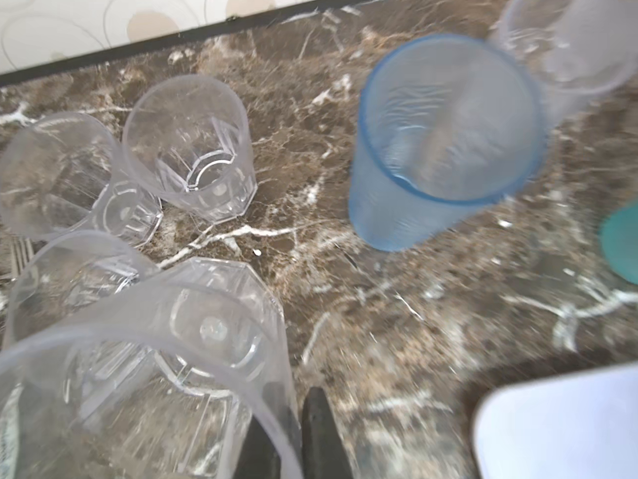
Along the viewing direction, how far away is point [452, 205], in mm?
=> 146 mm
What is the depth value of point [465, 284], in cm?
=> 27.8 cm
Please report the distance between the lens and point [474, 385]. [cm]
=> 26.3 cm
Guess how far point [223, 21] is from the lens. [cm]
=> 35.6 cm
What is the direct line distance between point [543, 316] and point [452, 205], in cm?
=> 18.5 cm
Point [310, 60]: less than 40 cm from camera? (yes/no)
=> yes
